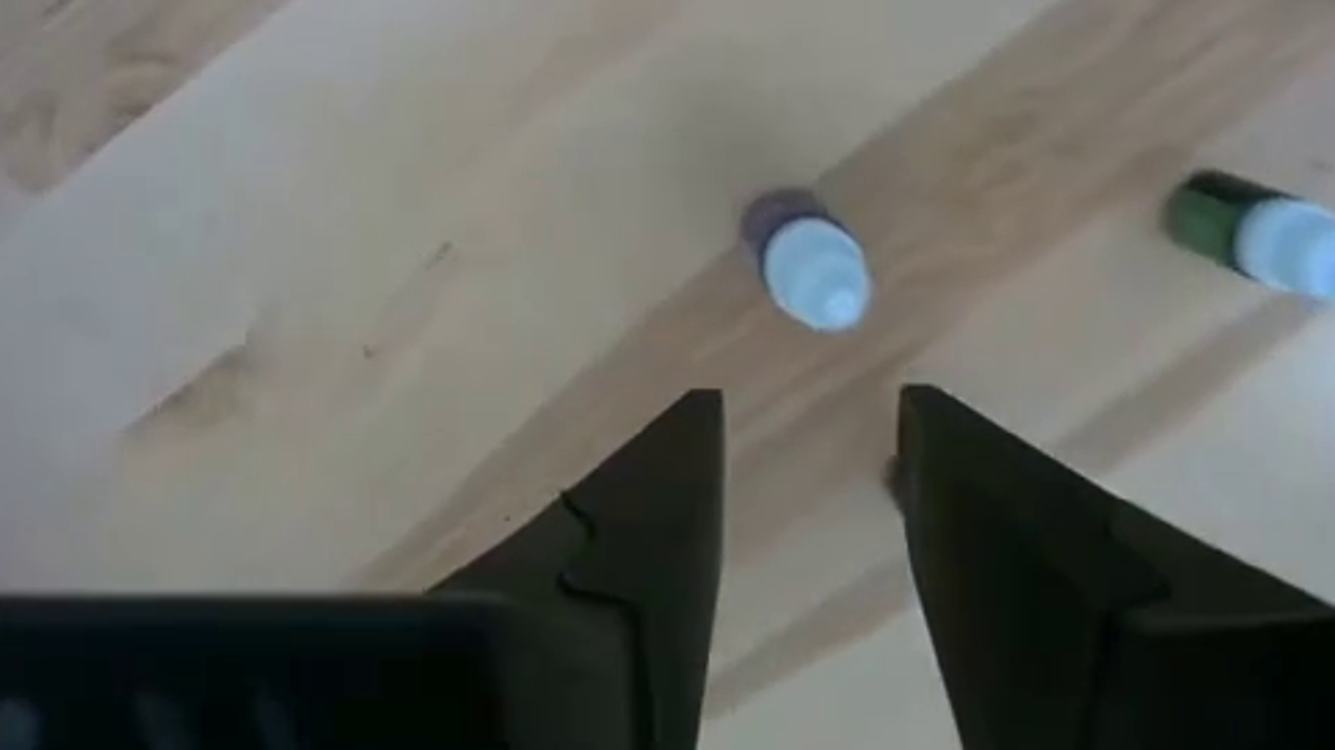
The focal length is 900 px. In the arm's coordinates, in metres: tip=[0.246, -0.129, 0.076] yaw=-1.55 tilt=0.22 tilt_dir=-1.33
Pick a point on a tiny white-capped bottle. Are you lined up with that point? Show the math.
Tiny white-capped bottle: at (806, 249)
Spot straight below the gripper: (702, 251)
Error right in the picture ≈ 0.013 m
Error up in the picture ≈ 0.009 m
Picture right, in the arm's axes = (cos(yaw), sin(yaw)) = (cos(-1.55), sin(-1.55)) = (0.021, -1.000)
Picture up, in the arm's axes = (-sin(yaw), cos(yaw)) = (1.000, 0.021)
Move = error right * picture right + error up * picture up = 0.013 * (0.021, -1.000) + 0.009 * (1.000, 0.021) = (0.009, -0.013) m
Target = tip + move = (0.246, -0.129) + (0.009, -0.013) = (0.255, -0.142) m
Distance to move = sqrt(0.009^2 + (-0.013)^2) = 0.016 m
Lined up (within 0.02 m)? 0.016 < 0.02, so yes
